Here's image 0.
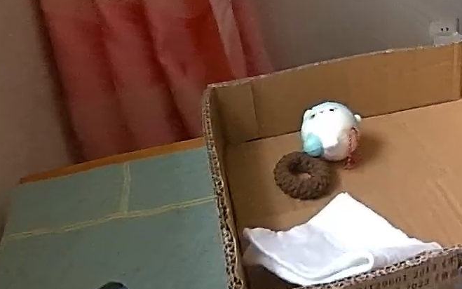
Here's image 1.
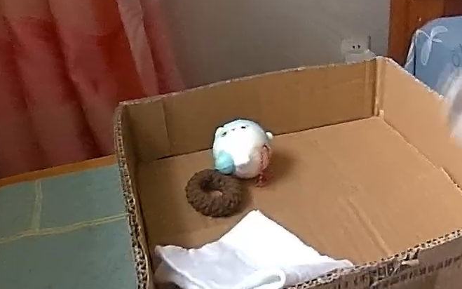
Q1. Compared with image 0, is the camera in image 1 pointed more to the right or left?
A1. right

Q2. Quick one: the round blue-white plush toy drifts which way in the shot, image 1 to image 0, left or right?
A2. right

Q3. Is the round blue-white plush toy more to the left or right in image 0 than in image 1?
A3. right

